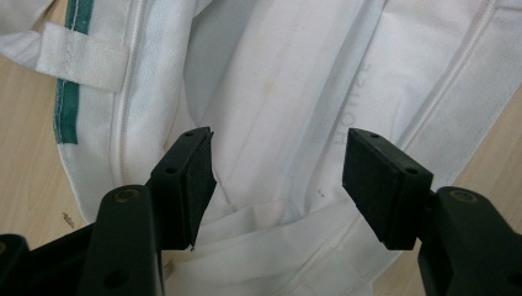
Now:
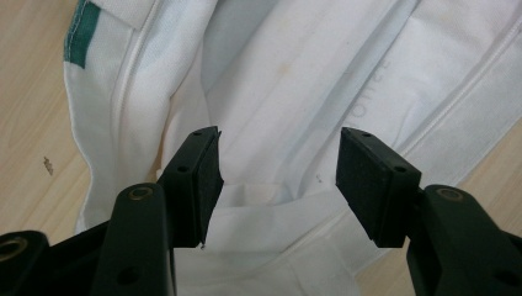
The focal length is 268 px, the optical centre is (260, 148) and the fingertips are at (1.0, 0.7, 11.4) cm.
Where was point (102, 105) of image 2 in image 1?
[102, 171]
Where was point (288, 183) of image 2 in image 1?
[293, 199]
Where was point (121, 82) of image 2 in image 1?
[114, 143]
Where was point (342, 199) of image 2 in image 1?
[349, 206]
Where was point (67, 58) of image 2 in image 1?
[59, 140]
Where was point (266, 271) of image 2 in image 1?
[286, 292]
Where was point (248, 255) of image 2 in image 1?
[267, 279]
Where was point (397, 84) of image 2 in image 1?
[381, 84]
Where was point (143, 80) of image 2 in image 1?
[135, 137]
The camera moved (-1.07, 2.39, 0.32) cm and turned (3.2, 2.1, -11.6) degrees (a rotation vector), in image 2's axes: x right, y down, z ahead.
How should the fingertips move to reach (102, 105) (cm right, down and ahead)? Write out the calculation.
In image 1: (102, 171)
Lens distortion: small
Corrected for the turn = (102, 171) rotated by (-3.2, -2.1, 11.6) degrees = (85, 153)
Shift in y = 153 - 105 = 48 px
Pixels from centre = 153 - 148 = 5 px
Depth = (focal length * move down - pixels from centre * move ahead) / shift = (268 * 2.39 - 5 * 0.32) / 48 = (640.52 - 1.6) / 48 = 638.92 / 48 = 13.3 cm
Right of the camera = (x - centre x) * depth / focal length = (102 - 260) * 13.3 / 268 = -7.8 cm
Down from the camera = (y - centre y) * depth / focal length = (105 - 148) * 13.3 / 268 = -2.1 cm
From the fingertips = (right, down, depth) - fingertips = (-7.8, -2.1, 13.3) - (1.0, 0.7, 11.4) = (-8.8, -2.8, 1.9) cm
Between the fingers? no
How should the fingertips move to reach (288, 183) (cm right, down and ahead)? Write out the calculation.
In image 1: (293, 199)
Lens distortion: small
Corrected for the turn = (293, 199) rotated by (-3.2, -2.1, 11.6) degrees = (271, 219)
Shift in y = 219 - 183 = 36 px
Pixels from centre = 219 - 148 = 71 px
Depth = (focal length * move down - pixels from centre * move ahead) / shift = (268 * 2.39 - 71 * 0.32) / 36 = (640.52 - 22.72) / 36 = 617.8 / 36 = 17.2 cm
Right of the camera = (x - centre x) * depth / focal length = (288 - 260) * 17.2 / 268 = 1.8 cm
Down from the camera = (y - centre y) * depth / focal length = (183 - 148) * 17.2 / 268 = 2.2 cm
From the fingertips = (right, down, depth) - fingertips = (1.8, 2.2, 17.2) - (1.0, 0.7, 11.4) = (0.8, 1.5, 5.8) cm
Between the fingers? no
